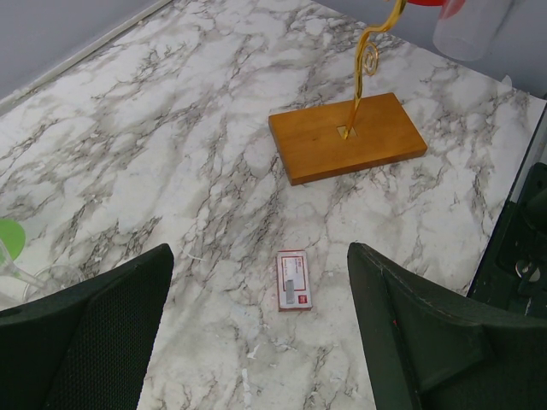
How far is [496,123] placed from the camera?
547 mm

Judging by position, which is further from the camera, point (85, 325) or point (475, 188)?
point (475, 188)

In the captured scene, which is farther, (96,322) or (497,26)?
(497,26)

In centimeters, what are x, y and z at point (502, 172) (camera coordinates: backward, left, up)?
(-49.9, -34.1, 5.6)

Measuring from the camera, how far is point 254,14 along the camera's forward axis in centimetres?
66.5

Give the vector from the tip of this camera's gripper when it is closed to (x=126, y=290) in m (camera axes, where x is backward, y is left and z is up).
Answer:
(0.048, 0.038, -0.006)

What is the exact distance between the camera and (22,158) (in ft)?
1.576

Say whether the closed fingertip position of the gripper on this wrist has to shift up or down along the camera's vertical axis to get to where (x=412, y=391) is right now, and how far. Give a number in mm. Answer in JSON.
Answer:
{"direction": "down", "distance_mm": 27}

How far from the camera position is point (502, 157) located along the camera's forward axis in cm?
51.3

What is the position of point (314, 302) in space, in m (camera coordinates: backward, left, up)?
(-0.397, -0.045, -0.110)

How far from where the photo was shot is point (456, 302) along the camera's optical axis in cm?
8.0

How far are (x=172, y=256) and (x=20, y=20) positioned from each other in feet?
1.929

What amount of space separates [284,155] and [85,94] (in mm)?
350

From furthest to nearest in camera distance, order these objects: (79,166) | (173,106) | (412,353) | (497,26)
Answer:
(173,106) > (79,166) > (497,26) > (412,353)

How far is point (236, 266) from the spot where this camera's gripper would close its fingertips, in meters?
0.274

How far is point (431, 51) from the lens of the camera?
0.668 metres

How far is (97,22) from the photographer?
60.9 centimetres

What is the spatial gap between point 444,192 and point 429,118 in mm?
143

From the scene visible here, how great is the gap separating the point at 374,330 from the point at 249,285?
302mm

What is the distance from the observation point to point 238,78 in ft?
1.884

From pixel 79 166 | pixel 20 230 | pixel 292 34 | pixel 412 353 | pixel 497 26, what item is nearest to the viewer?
pixel 412 353

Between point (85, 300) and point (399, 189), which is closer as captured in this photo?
point (85, 300)

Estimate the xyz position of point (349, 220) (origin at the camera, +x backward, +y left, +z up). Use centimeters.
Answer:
(-45.1, -9.9, -1.5)

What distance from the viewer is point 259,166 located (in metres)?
0.488

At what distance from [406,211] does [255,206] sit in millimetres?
208

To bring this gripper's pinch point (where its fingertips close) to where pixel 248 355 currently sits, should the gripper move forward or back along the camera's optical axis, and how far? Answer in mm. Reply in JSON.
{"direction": "forward", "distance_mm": 217}

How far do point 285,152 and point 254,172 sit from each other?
53mm
